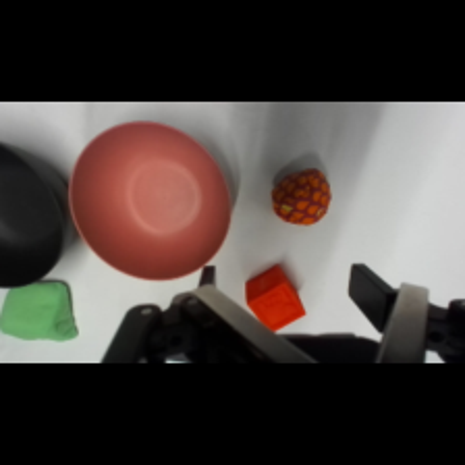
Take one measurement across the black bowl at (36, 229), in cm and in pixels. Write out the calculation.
Real span ≈ 14.2 cm
Opposite edges: (36, 158), (36, 281)
Apparent span = 281 - 158 = 123 px
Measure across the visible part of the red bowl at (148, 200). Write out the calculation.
Real span ≈ 17.4 cm
Opposite edges: (150, 123), (150, 279)
Apparent span = 279 - 123 = 156 px
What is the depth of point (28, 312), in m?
0.349
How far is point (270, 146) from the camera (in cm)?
30.2
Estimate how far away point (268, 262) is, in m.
0.347
